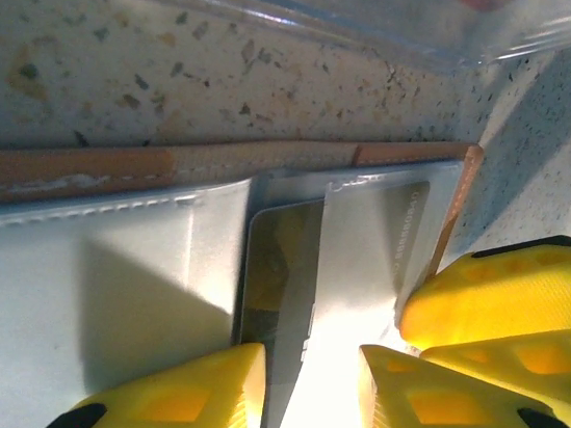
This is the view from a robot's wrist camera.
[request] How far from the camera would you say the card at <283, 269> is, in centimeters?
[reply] 8.8 centimeters.
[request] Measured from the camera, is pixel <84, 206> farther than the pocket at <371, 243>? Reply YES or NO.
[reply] NO.
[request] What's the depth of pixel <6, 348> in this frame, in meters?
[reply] 0.058 meters.
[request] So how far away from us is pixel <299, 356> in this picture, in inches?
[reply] 4.2 inches.
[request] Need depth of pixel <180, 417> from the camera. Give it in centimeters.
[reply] 6.4 centimeters.
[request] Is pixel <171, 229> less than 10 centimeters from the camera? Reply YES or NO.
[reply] YES.
